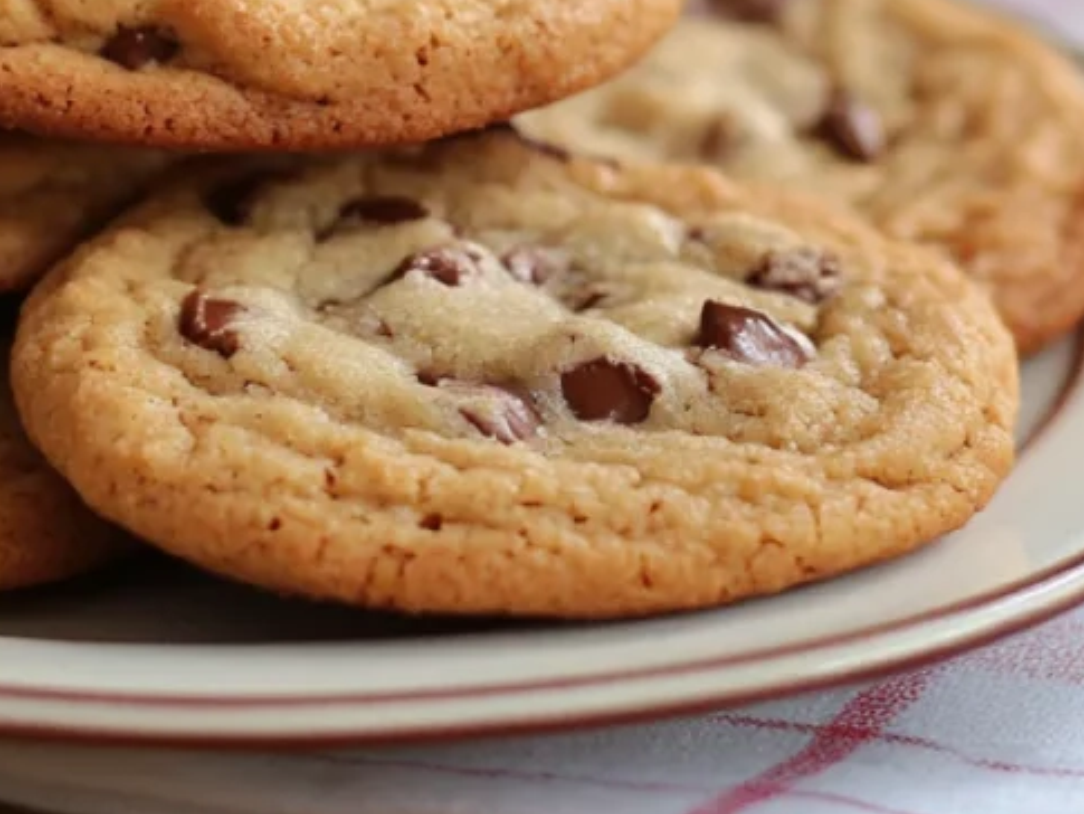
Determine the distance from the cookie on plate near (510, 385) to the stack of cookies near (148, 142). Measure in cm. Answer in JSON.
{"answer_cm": 3.7}
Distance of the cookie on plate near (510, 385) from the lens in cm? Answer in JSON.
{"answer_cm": 43.3}
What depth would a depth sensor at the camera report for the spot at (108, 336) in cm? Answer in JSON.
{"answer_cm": 43.3}
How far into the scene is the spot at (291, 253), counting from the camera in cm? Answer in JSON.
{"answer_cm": 45.0}
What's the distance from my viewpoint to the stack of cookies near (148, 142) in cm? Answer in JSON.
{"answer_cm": 44.4}
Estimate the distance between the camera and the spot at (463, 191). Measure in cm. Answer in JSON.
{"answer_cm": 45.7}
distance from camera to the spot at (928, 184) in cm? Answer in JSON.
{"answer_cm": 48.3}
